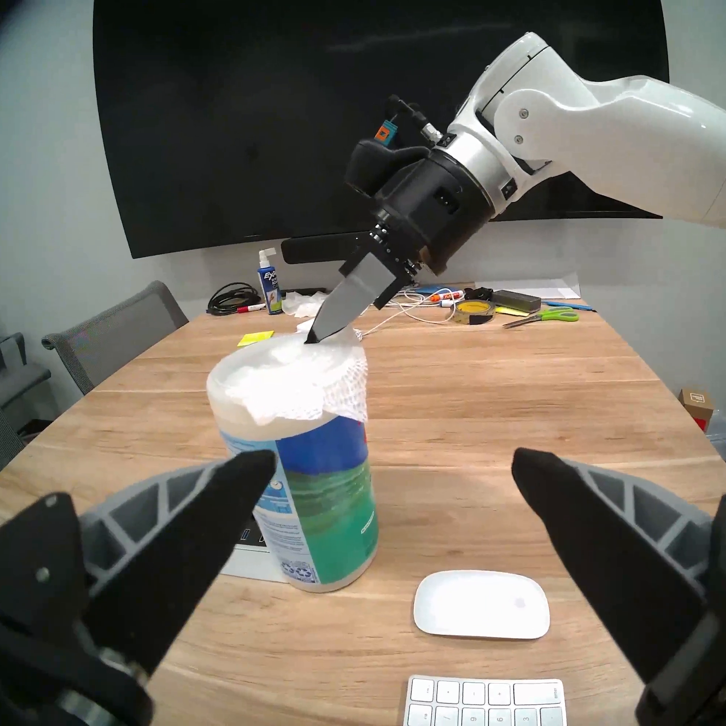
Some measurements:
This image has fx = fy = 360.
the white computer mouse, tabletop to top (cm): 1.8
